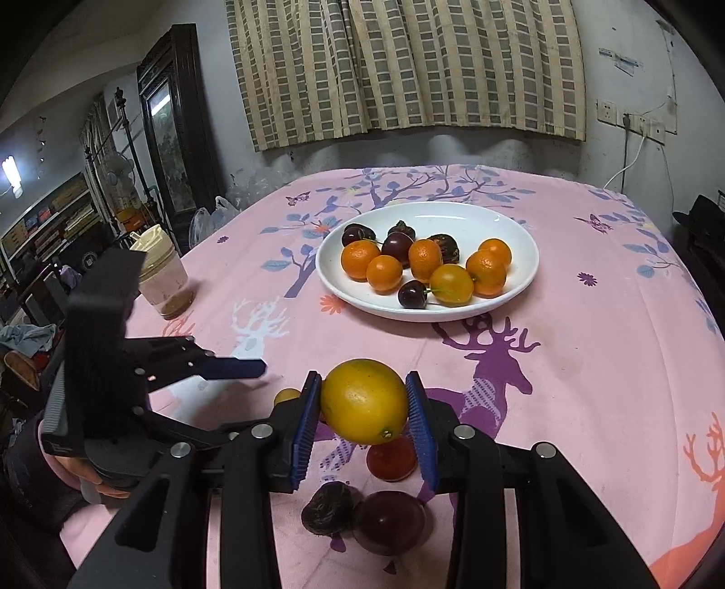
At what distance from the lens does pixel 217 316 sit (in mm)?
317

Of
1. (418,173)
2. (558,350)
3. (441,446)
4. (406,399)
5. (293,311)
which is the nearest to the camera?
(441,446)

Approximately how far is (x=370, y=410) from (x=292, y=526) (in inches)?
4.55

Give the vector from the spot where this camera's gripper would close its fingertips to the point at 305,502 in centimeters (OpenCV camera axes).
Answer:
(-4.0, 9.1, 1.9)

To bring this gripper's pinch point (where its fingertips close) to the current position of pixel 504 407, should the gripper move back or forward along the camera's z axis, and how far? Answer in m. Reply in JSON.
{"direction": "forward", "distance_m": 0.043}

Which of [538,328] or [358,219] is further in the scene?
[358,219]

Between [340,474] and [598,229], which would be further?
[598,229]

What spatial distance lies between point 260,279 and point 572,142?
1.110m

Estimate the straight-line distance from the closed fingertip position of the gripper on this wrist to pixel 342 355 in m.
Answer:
0.112

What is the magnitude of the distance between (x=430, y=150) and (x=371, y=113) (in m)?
0.275

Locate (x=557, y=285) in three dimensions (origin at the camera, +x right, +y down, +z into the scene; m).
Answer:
(0.211, -0.025, 0.252)

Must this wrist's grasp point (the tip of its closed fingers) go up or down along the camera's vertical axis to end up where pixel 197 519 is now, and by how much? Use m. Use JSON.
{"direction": "down", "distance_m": 0.018}

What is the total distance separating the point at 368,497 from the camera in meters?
0.124

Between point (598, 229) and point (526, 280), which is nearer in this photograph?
point (526, 280)

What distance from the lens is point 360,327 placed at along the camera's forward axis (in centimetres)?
26.2

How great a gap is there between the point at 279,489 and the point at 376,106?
3.380 ft

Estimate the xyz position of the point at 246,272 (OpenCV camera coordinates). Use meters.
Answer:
(-0.174, -0.052, 0.385)

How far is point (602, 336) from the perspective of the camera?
18.8 cm

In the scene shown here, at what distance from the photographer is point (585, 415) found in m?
0.145

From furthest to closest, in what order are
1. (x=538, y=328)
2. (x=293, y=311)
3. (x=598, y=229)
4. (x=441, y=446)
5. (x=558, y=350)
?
(x=598, y=229) → (x=293, y=311) → (x=538, y=328) → (x=558, y=350) → (x=441, y=446)

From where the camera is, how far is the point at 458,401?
0.609 ft

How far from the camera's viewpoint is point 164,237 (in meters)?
0.304

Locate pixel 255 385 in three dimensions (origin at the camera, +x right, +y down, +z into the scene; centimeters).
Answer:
(-9.7, 6.9, 23.1)

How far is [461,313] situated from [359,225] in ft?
0.690

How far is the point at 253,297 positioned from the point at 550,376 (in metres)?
0.333

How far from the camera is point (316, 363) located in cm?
23.9

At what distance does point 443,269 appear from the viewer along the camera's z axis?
244 mm
